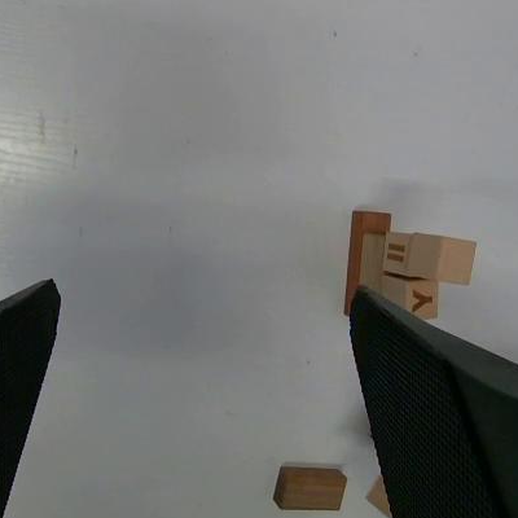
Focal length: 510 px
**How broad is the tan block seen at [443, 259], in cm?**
4.0

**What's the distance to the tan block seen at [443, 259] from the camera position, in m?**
0.330

